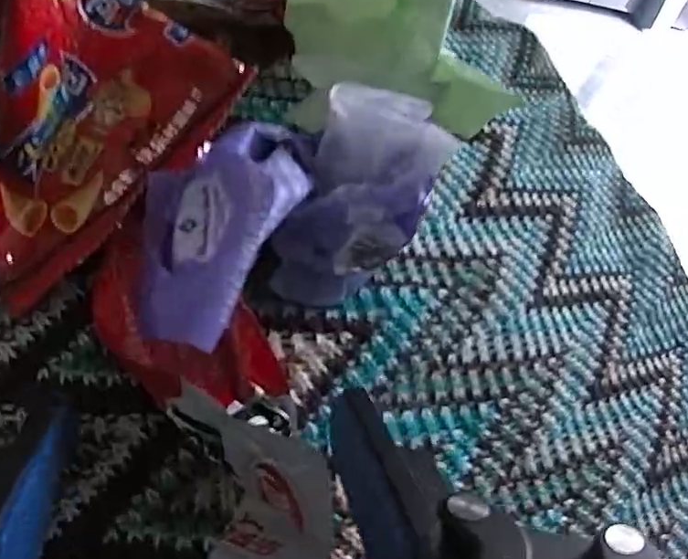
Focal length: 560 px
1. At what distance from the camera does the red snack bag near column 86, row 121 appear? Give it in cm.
Approx. 12.6 cm
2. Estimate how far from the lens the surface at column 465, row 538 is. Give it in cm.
Approx. 7.6 cm
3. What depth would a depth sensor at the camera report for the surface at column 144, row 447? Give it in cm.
Approx. 11.8 cm
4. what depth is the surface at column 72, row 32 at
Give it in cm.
Approx. 11.9 cm
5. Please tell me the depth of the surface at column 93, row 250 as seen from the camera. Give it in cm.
Approx. 12.3 cm
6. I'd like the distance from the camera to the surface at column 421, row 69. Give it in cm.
Approx. 18.0 cm
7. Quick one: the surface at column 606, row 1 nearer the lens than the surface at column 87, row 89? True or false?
False
